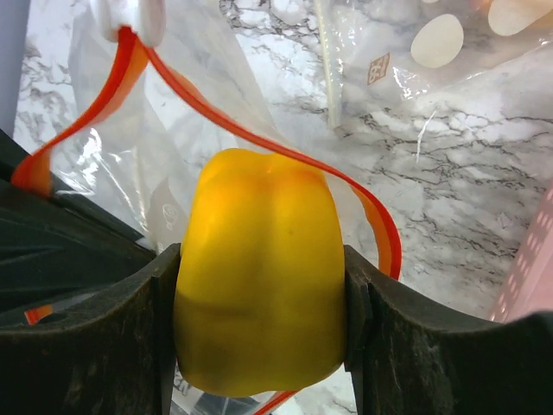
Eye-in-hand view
Question: how long is the yellow toy pepper seen at (259,251) actually, not in the image
Round it. Use a full sentence.
Answer: The actual length of the yellow toy pepper seen at (259,251) is close to 3 inches.

Question: Grasp planning: width of the yellow toy pepper seen at (259,251)? Round it. Use a full sentence.
Answer: A gripper closing on the yellow toy pepper seen at (259,251) needs an opening of about 2 inches.

Question: Depth of the yellow toy pepper seen at (259,251) from the viewer? Round it. Use a full sentence.
Answer: From the viewpoint of this photo, the yellow toy pepper seen at (259,251) is 4 inches away.

